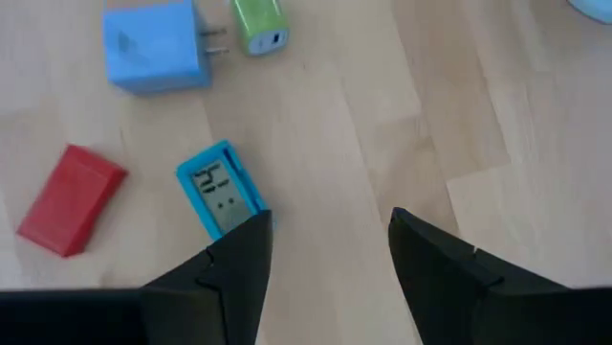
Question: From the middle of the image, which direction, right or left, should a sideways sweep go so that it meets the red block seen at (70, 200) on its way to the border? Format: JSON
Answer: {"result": "left"}

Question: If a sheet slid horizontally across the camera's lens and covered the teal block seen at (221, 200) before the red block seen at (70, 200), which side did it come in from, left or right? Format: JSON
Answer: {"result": "right"}

